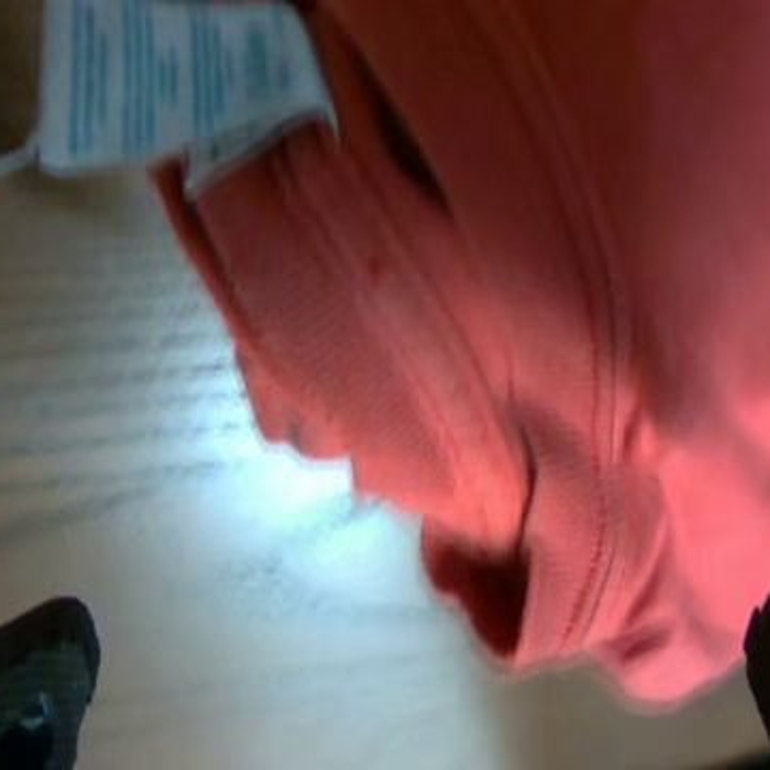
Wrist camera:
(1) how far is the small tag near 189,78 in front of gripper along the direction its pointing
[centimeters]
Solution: 3.8 centimeters
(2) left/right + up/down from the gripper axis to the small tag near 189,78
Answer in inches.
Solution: 1.3 inches left, then 2.7 inches up
